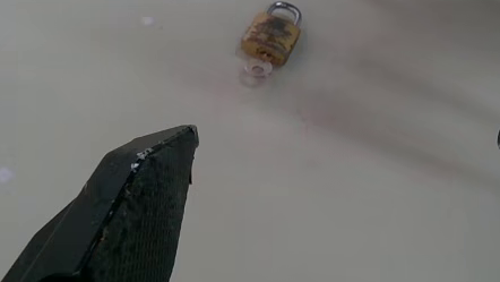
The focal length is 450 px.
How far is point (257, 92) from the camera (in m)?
0.192
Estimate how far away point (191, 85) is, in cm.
18.8
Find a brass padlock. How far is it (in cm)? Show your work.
Location: (270, 36)
Edges: (254, 20), (295, 44)
Size in pixels = sqrt((295 - 254)^2 + (44 - 20)^2) = 48 px
Actual size ≈ 2.3 cm
Depth = focal length * actual size / size in pixels = 450 * 2.3 / 48 = 21.6 cm
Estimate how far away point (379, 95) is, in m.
0.205
